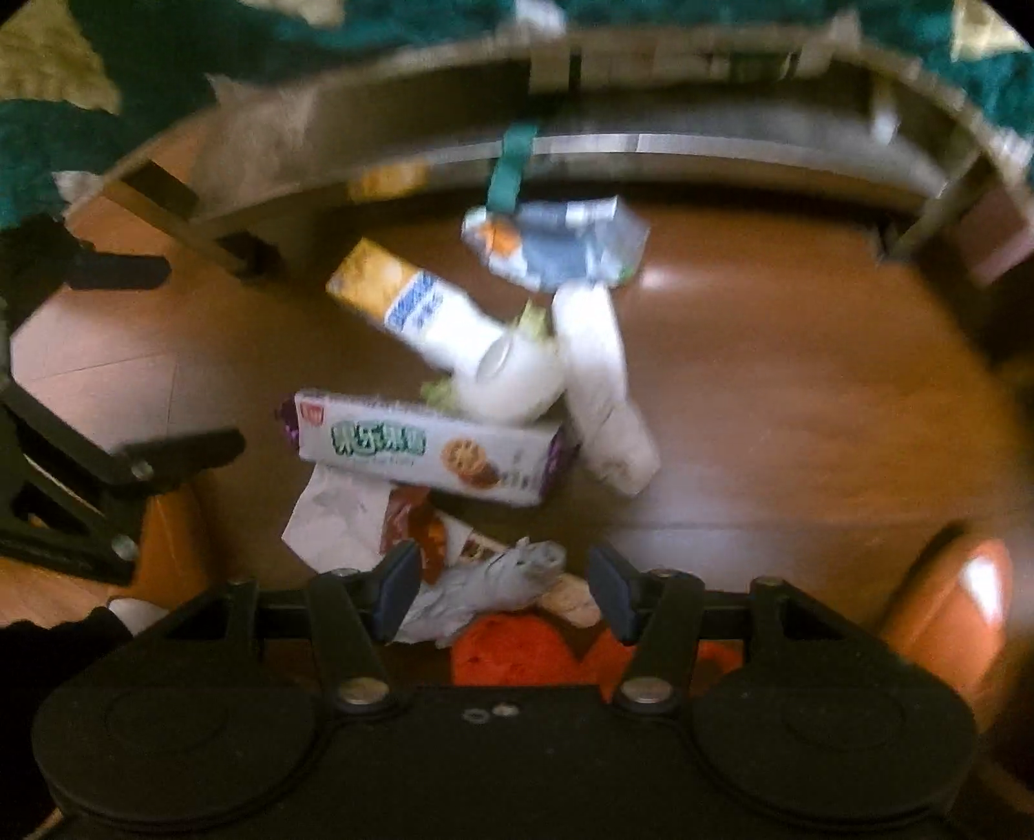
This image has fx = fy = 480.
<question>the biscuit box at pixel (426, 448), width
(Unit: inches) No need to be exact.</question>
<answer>Approximately 2 inches</answer>
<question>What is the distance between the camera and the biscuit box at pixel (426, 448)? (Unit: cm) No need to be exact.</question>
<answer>Approximately 28 centimetres</answer>
